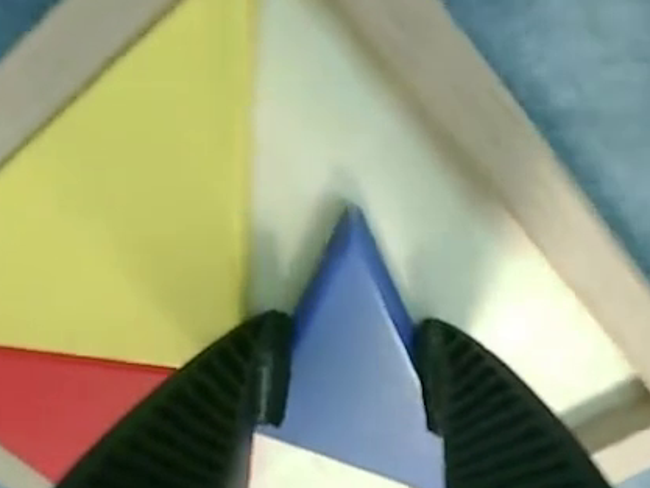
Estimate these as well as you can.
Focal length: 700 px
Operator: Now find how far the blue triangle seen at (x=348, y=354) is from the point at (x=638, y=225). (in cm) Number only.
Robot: 5.2
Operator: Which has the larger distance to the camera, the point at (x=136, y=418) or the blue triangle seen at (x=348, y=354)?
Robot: blue triangle seen at (x=348, y=354)
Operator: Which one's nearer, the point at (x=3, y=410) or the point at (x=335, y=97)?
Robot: point at (x=335, y=97)
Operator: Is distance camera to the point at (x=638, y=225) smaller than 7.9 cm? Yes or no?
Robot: no
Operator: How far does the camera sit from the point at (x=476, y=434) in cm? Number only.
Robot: 9.6
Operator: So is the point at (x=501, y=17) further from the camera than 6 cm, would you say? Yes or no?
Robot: yes
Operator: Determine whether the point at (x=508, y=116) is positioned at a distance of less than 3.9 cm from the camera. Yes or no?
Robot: no
